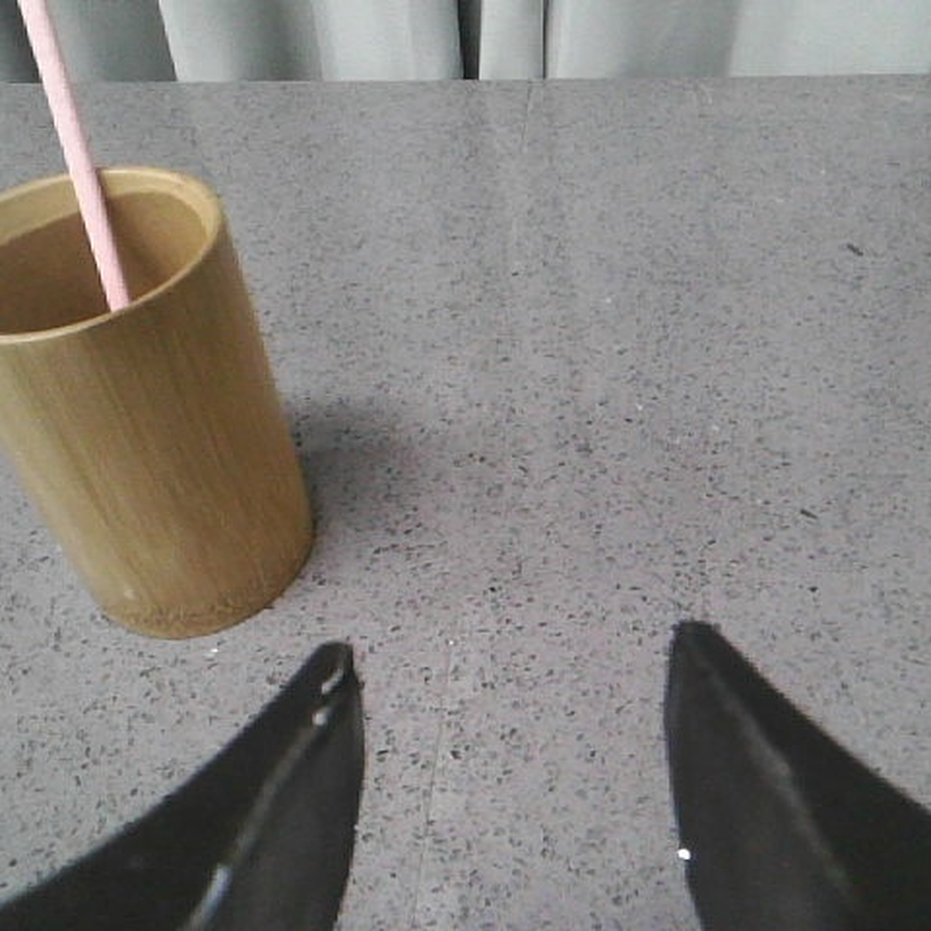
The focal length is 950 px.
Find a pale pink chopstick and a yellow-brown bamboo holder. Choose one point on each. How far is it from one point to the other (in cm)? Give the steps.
Pale pink chopstick: at (68, 144), depth ≈ 26.7 cm
Yellow-brown bamboo holder: at (134, 439), depth ≈ 25.2 cm
Offset in the image plane ≈ 8.5 cm
Depth offset = 26.7 - 25.2 = 1.5 cm
Total distance = sqrt(offset in the image plane^2 + depth offset^2) = sqrt(8.5^2 + 1.5^2) = 8.6 cm
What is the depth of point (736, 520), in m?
0.343
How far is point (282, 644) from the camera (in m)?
0.314
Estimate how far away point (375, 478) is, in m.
0.366
